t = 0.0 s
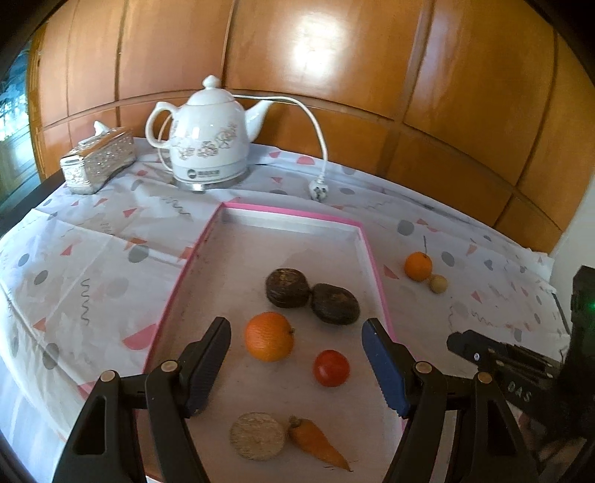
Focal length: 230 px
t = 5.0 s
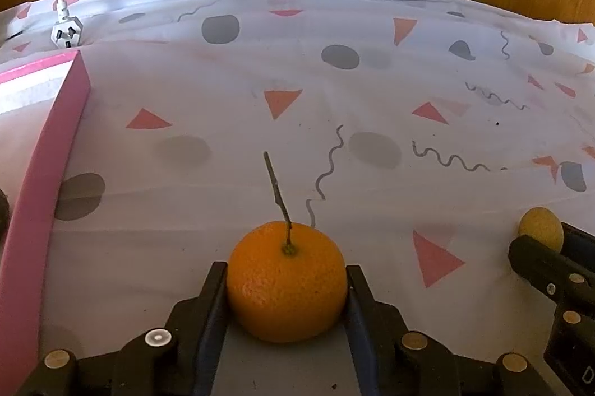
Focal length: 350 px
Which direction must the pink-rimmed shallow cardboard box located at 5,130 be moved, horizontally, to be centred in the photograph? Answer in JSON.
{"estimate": "right"}
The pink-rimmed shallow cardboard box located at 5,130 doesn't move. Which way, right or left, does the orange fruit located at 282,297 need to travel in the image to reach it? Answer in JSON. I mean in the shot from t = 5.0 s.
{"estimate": "left"}
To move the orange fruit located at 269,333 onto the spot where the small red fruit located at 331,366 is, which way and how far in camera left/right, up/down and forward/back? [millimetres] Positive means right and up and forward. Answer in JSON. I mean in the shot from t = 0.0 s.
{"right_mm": 44, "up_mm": -27, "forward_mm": -1}
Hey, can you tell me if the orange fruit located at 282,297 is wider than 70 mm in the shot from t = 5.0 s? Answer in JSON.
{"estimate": false}
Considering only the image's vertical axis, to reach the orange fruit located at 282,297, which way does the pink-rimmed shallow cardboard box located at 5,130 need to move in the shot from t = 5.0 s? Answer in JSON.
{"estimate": "down"}
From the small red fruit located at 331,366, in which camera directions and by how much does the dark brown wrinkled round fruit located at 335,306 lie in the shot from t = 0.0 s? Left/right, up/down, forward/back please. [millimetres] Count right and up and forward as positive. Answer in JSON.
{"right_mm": 7, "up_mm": 39, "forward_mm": 34}
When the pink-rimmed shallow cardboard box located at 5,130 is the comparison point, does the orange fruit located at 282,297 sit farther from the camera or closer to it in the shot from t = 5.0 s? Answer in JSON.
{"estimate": "closer"}
